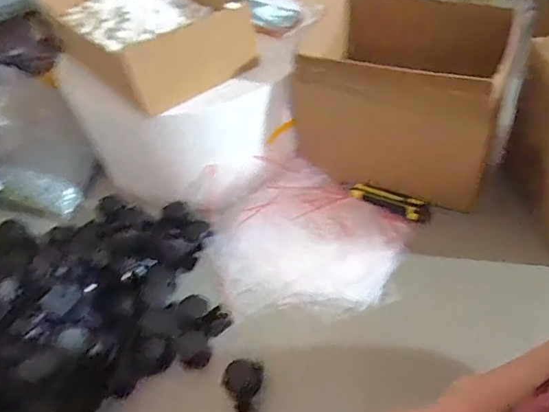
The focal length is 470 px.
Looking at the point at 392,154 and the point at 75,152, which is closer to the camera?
the point at 392,154

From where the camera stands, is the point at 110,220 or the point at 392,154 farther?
the point at 110,220

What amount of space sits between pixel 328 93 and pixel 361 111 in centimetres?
5.6

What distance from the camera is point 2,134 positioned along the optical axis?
2.828 feet

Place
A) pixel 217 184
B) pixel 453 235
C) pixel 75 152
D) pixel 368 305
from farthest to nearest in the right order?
pixel 75 152, pixel 217 184, pixel 453 235, pixel 368 305

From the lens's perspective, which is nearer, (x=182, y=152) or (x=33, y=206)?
(x=182, y=152)

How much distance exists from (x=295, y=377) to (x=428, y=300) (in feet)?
0.71

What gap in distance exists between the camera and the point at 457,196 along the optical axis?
72.7 centimetres

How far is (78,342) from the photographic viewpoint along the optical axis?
0.59m

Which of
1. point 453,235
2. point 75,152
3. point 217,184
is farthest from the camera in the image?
point 75,152

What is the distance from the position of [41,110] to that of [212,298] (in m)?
0.45

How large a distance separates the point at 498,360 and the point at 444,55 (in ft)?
1.94

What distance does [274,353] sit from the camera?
2.062ft

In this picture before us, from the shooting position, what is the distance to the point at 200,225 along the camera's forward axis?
81.1 centimetres

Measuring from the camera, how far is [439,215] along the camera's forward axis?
29.17 inches

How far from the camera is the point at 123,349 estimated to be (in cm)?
63.8

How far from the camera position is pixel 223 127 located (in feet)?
2.53

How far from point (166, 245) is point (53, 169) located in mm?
299

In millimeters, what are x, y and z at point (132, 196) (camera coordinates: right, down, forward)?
(-253, -16, 917)

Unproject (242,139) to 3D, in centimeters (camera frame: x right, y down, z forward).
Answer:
(-4.8, -10.8, 78.6)

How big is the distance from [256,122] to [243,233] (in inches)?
7.10

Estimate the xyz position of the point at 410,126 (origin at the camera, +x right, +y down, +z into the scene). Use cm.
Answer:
(20.3, -11.9, 68.2)

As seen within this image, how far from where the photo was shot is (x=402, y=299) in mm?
660
